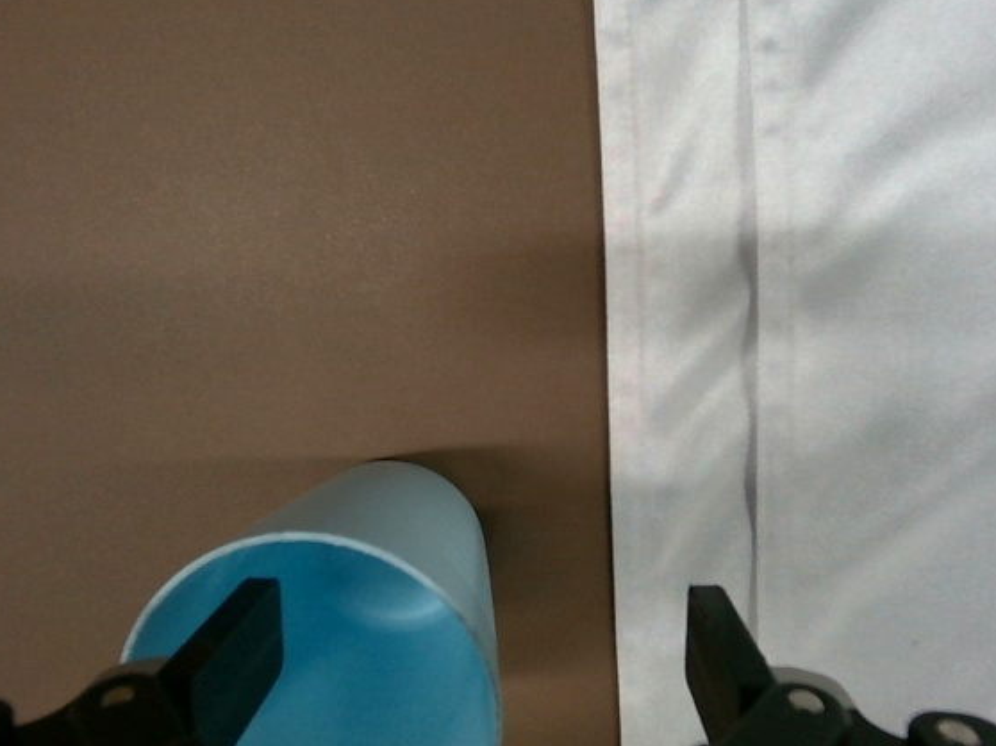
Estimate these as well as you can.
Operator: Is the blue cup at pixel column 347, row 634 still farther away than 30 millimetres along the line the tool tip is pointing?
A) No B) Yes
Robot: B
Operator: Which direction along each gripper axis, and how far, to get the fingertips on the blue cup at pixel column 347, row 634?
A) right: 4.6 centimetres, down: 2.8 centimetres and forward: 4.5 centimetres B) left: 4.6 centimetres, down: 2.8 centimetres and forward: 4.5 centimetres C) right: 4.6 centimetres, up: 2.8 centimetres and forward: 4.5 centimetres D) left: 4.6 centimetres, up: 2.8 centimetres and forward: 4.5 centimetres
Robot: B
